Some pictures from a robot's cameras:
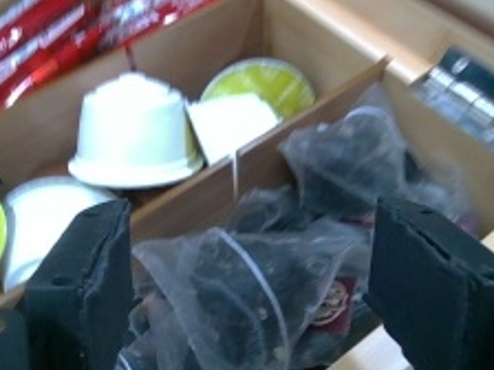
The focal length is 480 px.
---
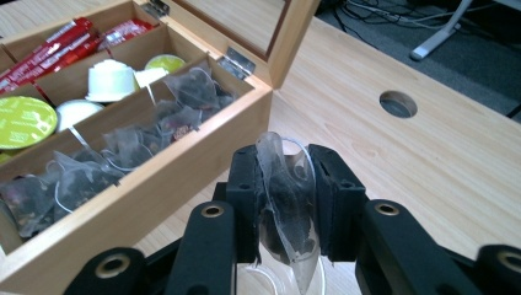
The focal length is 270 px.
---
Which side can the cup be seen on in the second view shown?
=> Left
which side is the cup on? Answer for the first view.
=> Left
